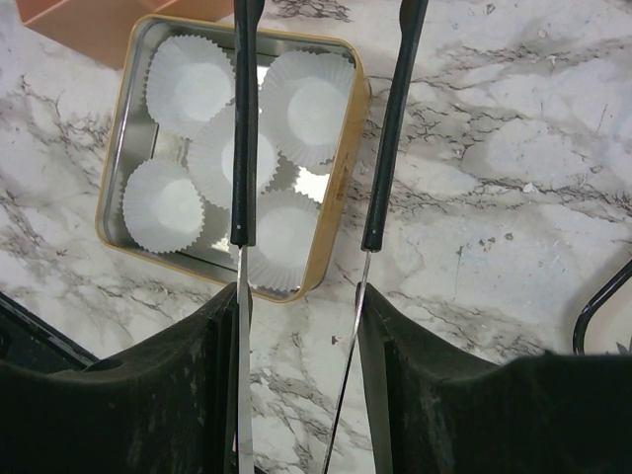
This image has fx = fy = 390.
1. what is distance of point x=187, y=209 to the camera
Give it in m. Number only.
0.341
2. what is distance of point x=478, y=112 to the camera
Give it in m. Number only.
0.282
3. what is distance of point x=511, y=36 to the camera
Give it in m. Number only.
0.275
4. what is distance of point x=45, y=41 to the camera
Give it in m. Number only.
0.382
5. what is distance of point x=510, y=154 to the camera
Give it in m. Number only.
0.278
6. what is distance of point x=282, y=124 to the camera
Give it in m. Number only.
0.307
